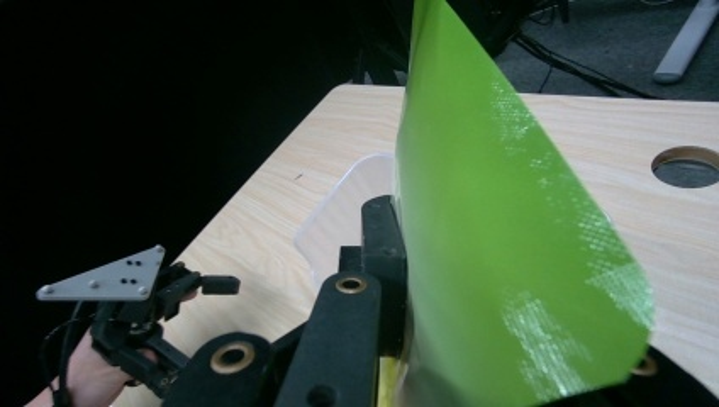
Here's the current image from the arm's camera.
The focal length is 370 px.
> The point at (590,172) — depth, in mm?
I'd estimate 364 millimeters.
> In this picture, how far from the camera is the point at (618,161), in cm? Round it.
Maybe 36 centimeters.
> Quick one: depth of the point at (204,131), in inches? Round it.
The point at (204,131) sits about 39 inches away.
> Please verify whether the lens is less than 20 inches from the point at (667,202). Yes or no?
yes
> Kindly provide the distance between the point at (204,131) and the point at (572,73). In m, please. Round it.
Around 1.35 meters.
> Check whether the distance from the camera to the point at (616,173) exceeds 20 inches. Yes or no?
no
